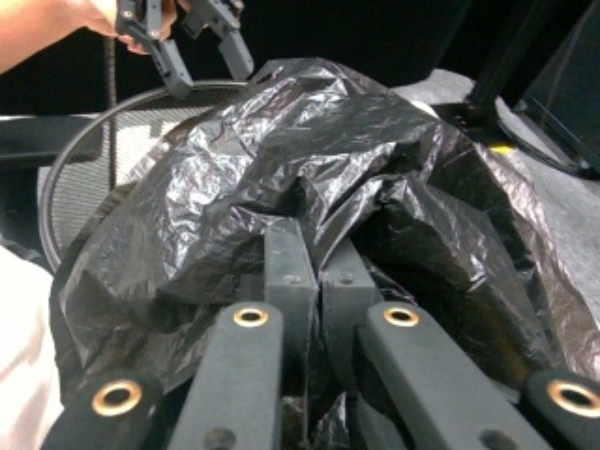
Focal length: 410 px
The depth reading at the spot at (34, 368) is 40 cm.
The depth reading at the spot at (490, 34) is 171 cm.
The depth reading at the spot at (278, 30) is 134 cm.
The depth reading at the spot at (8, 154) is 52 cm.
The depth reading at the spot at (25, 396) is 39 cm.
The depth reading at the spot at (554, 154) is 184 cm.
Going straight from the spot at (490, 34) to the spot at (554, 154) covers 58 cm.
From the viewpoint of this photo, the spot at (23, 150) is 53 cm away.
